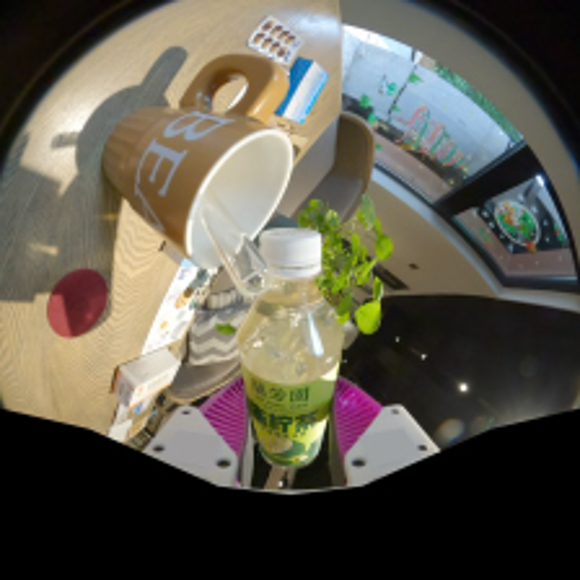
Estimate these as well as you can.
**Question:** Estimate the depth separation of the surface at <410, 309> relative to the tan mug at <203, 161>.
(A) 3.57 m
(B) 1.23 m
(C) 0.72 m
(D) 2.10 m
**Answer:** (A)

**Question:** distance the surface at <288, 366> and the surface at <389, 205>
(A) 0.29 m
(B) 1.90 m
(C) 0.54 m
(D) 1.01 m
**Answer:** (B)

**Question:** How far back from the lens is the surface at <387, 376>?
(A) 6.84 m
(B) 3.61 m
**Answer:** (B)

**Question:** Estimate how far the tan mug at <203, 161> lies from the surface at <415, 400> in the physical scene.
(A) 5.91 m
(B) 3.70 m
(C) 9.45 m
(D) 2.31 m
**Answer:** (B)

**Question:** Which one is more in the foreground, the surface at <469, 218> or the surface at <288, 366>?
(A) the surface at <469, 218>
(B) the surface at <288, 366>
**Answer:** (B)

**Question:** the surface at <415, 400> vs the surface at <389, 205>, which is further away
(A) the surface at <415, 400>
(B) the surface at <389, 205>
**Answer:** (A)

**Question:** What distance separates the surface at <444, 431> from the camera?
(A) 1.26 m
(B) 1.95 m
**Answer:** (B)

